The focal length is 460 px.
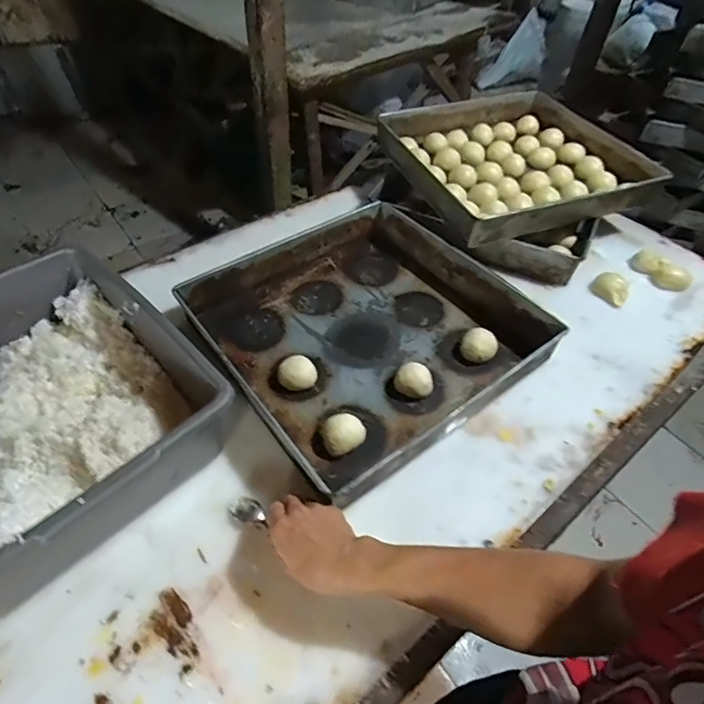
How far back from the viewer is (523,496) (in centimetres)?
54.8

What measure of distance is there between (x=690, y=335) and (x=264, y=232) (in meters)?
0.751

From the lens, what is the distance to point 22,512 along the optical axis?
1.576ft

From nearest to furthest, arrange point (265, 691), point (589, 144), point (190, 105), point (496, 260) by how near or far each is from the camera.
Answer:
point (265, 691), point (496, 260), point (589, 144), point (190, 105)

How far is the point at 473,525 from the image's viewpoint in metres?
0.523

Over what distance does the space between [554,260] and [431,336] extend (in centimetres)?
24.8

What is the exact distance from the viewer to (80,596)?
46.6 cm

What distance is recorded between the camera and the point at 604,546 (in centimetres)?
137.2

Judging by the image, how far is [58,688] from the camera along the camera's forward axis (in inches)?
16.27

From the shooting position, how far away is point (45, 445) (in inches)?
21.22

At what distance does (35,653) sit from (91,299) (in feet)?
1.375

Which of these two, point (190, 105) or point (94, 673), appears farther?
point (190, 105)

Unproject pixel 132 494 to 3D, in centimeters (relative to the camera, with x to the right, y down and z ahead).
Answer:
(-24.7, 16.0, 51.7)

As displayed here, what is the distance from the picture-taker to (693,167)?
153.3 centimetres

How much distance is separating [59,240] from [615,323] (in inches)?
89.77

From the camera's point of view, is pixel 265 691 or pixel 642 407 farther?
pixel 642 407

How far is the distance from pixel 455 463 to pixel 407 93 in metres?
1.879

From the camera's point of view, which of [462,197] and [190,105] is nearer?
[462,197]

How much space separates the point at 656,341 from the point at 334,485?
1.932 feet

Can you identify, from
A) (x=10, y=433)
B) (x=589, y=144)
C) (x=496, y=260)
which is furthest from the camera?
(x=589, y=144)

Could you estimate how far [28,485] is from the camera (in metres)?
0.512

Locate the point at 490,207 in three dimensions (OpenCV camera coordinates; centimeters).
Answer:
(24.2, -25.2, 80.5)

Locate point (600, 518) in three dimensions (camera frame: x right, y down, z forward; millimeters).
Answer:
(765, 513, 1417)
